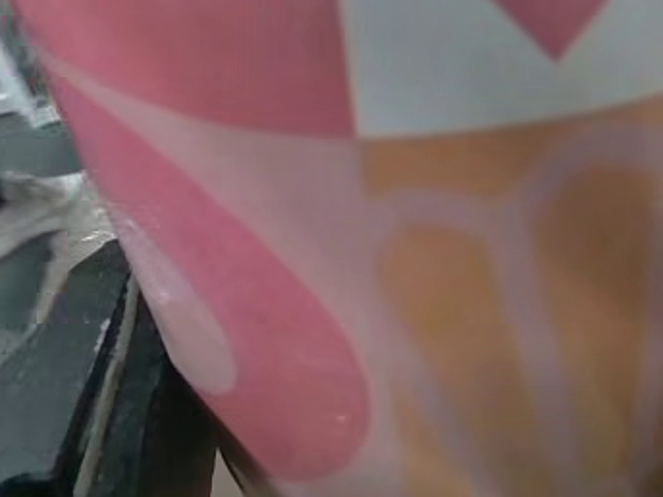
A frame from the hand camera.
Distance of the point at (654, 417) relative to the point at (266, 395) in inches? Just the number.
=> 1.2
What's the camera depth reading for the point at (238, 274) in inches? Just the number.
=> 2.1
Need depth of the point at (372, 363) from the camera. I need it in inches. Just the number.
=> 2.1
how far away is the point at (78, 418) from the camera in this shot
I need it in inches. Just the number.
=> 2.4
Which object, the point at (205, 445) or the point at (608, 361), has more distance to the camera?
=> point at (205, 445)
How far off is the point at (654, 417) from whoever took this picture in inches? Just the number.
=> 2.3
